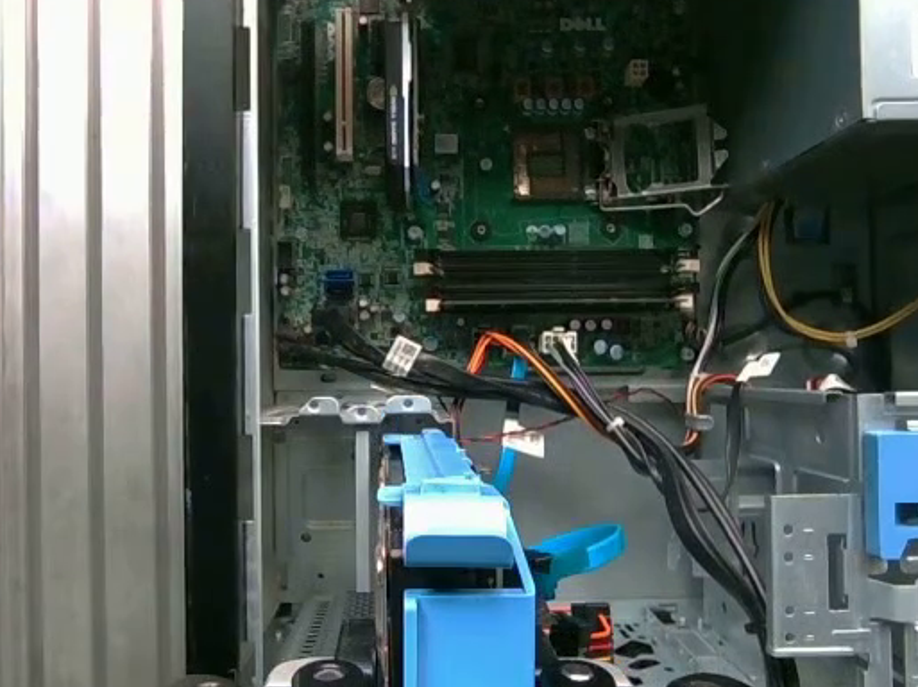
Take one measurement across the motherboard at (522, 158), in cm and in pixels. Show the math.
Real size: about 24.9 cm
Opposite edges: (276, 147), (712, 167)
Apparent size = sqrt((712 - 276)^2 + (167 - 147)^2) = 436 px
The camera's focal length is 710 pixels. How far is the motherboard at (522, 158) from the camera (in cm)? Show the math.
Depth = focal length * real size / apparent size = 710 * 24.9 / 436 = 40.5 cm
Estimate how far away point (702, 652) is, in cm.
37.2
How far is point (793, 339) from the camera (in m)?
0.414
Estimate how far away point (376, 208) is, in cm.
41.9
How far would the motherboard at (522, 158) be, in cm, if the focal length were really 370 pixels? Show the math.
Depth = focal length * real size / apparent size = 370 * 24.9 / 436 = 21.1 cm
